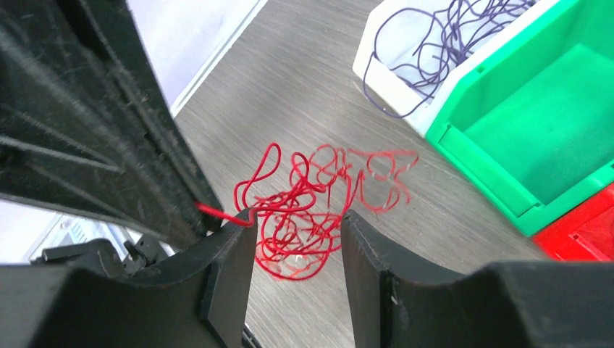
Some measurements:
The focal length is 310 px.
Q1. Are the gripper fingertips closer than 30 cm to the red plastic bin near 576,239?
A. No
B. Yes
A1. B

